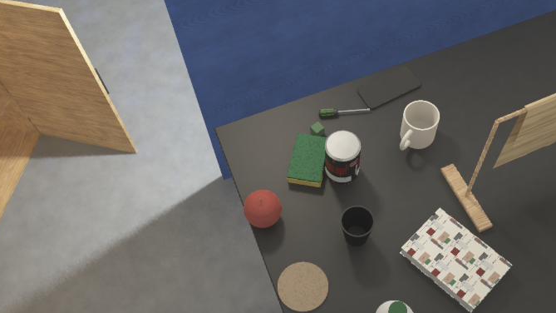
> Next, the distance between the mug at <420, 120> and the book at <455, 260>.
Estimated: 1.1 feet.
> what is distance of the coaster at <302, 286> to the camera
Looks like 4.1 feet.
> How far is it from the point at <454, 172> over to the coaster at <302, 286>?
Close to 1.3 feet.
